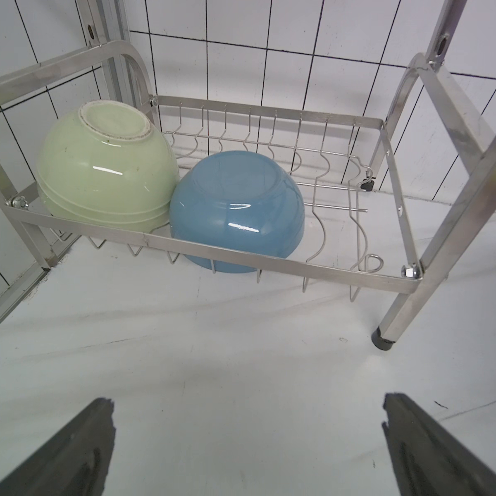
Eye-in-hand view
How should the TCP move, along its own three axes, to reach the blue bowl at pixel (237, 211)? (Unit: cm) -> Right: 0.3 cm, up: 2.6 cm, forward: 11.1 cm
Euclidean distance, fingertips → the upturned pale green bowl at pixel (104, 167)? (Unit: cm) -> 15.8 cm
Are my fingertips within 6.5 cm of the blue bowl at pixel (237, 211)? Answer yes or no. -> No
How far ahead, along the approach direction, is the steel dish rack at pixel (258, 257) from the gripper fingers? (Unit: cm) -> 9.2 cm
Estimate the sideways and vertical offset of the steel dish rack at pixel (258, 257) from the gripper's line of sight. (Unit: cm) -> Right: 1.6 cm, up: 0.3 cm
